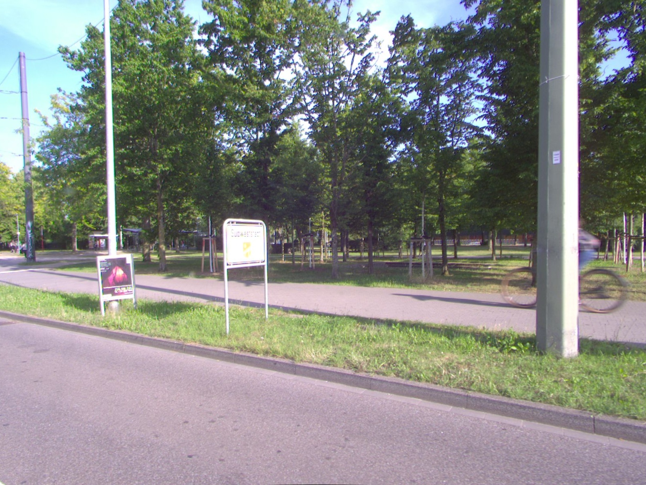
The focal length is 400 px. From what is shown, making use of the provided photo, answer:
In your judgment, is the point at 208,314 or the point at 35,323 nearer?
the point at 208,314

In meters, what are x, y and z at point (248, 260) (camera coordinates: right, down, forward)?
(-1.22, 0.29, 6.46)

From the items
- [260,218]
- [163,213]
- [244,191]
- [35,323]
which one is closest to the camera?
[35,323]

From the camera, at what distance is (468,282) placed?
39.2ft

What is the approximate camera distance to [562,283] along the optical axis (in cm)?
465

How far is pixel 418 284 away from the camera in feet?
36.4

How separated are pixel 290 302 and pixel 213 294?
8.46 feet

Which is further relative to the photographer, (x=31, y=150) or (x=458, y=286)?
(x=31, y=150)

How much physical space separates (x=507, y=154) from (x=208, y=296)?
798 cm

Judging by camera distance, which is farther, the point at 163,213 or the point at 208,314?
the point at 163,213

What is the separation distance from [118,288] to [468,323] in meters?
6.85

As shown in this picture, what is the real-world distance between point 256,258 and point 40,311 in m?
5.81

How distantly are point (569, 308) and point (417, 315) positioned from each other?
285 cm

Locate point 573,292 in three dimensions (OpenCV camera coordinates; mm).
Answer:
(2895, 549, 4638)

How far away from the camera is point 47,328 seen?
7.57 m

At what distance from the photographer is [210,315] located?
735 cm

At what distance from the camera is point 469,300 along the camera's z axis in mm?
8450

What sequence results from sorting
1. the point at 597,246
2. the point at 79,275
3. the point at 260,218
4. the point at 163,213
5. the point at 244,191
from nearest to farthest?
the point at 597,246
the point at 244,191
the point at 260,218
the point at 79,275
the point at 163,213

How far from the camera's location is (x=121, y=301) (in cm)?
850

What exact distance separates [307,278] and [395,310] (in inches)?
232

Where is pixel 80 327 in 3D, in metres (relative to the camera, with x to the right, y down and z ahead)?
(-4.56, 1.54, 7.31)

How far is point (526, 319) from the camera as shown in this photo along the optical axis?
21.9ft

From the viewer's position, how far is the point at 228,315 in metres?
7.35
